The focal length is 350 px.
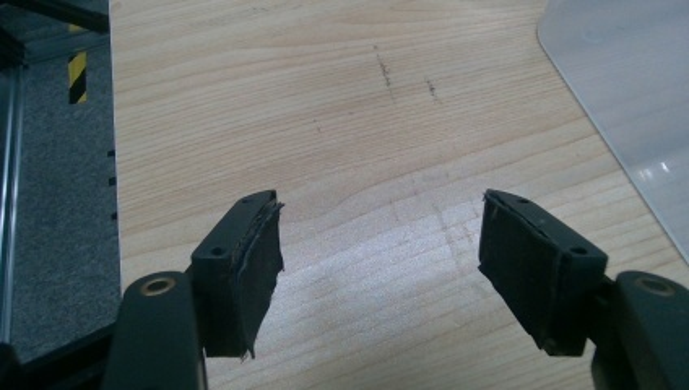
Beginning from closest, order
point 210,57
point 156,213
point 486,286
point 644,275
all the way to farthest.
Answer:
point 644,275 → point 486,286 → point 156,213 → point 210,57

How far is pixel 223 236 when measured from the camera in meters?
0.076

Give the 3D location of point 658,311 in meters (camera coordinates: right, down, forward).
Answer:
(0.051, 0.019, 0.058)

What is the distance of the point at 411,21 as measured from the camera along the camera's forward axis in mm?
206

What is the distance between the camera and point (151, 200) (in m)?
0.174

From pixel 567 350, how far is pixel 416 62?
0.526 ft

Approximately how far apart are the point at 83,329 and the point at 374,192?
86.9 centimetres

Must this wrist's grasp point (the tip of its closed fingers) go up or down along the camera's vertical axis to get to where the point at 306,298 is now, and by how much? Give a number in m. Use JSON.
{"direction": "down", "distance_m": 0.037}

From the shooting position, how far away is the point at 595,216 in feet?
0.510

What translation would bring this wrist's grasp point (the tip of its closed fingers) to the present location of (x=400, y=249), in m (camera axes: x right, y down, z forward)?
(0.015, 0.017, 0.043)

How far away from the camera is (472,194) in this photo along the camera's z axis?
164 mm

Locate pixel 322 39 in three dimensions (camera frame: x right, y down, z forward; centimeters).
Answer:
(-1.3, -9.0, 20.5)

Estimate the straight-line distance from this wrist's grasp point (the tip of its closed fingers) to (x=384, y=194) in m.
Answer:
0.054

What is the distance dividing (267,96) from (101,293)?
0.811 m

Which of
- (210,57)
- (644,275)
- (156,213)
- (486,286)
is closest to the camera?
(644,275)

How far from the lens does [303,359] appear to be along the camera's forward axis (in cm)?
14.2

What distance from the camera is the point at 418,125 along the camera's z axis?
0.179m

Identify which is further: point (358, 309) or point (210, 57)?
point (210, 57)

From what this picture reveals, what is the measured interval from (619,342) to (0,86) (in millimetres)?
1445

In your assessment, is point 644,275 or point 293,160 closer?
point 644,275

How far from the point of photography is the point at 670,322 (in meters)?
0.055

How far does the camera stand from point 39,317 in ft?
2.513

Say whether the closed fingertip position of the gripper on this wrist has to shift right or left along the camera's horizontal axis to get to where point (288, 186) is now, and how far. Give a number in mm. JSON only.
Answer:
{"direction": "left", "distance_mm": 37}

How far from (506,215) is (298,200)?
102 mm

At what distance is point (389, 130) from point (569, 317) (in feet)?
0.408

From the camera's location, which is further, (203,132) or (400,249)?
(203,132)

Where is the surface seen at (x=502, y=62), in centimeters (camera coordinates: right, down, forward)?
(8.6, -7.2, 19.0)
